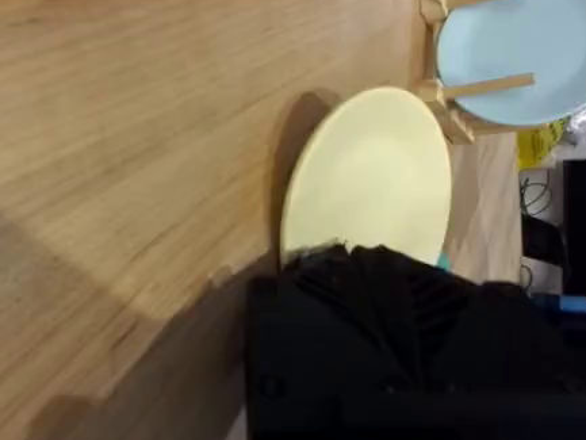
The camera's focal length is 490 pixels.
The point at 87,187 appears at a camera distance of 4.5 inches.
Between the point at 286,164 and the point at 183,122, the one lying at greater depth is the point at 286,164.
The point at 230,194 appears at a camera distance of 6.5 inches.
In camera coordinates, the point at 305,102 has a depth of 8.4 inches.
